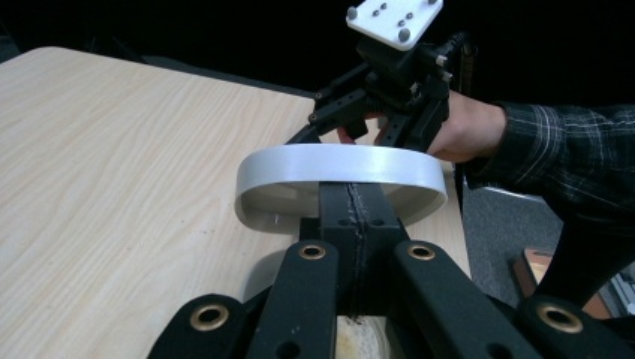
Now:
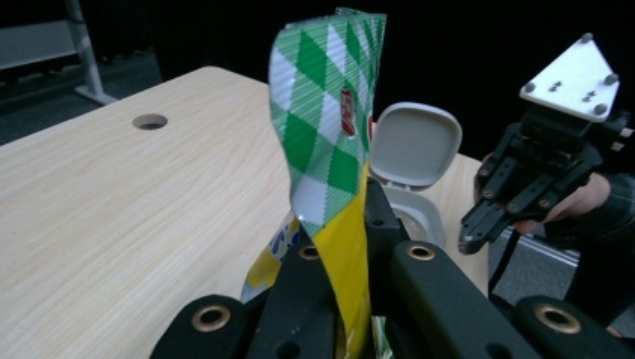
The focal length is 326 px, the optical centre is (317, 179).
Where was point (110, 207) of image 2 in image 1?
out of view
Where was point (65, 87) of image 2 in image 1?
out of view
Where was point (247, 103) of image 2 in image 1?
[101, 98]
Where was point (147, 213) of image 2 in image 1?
out of view
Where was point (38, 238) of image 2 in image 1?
out of view
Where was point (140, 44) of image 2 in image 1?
[0, 27]
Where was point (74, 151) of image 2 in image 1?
out of view
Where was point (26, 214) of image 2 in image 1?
out of view
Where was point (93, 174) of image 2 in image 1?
out of view
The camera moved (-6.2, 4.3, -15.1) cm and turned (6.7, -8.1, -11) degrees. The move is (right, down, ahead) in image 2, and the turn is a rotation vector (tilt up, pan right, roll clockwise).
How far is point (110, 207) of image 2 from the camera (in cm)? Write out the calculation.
In image 1: out of view, so can't triangulate
Estimated depth ~ 36.1 cm
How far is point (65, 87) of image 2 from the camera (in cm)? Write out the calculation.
In image 1: out of view, so can't triangulate
Estimated depth ~ 181.3 cm
